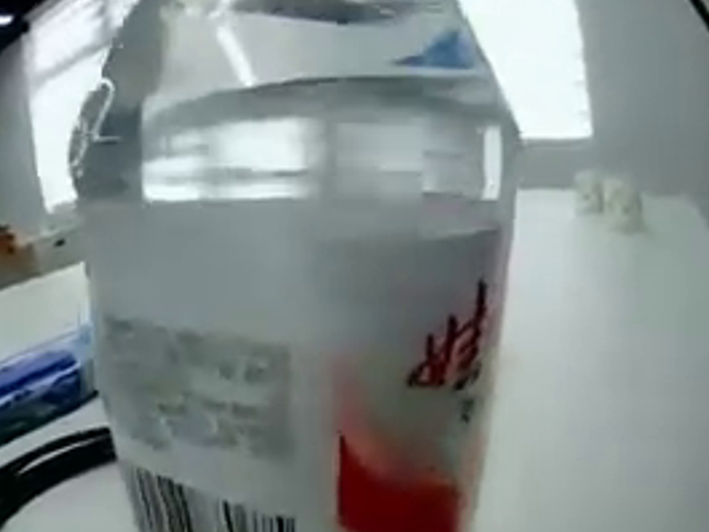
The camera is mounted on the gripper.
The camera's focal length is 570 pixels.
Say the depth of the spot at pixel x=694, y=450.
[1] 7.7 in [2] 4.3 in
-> 1
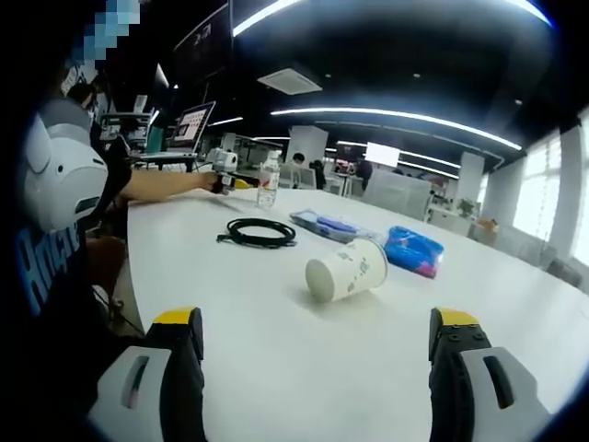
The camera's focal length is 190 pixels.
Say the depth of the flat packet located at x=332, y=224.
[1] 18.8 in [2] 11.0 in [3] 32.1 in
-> 1
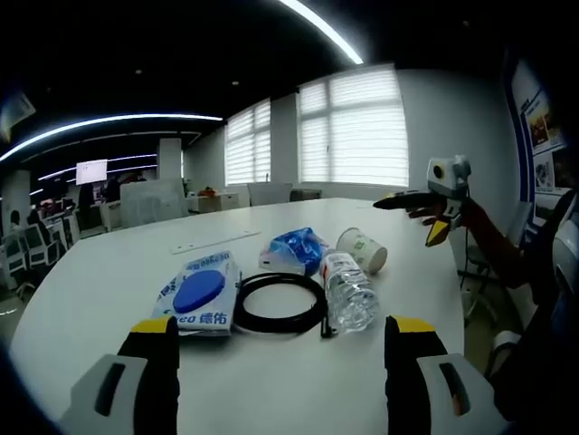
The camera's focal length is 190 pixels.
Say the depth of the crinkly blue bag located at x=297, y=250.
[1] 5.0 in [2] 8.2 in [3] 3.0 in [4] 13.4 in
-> 4
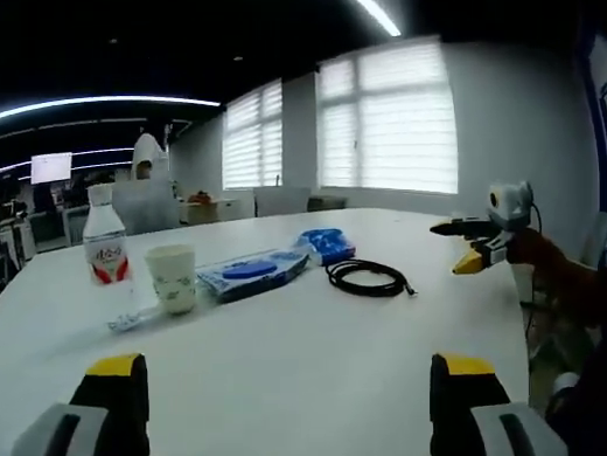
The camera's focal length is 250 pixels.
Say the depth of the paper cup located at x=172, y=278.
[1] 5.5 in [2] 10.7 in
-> 2
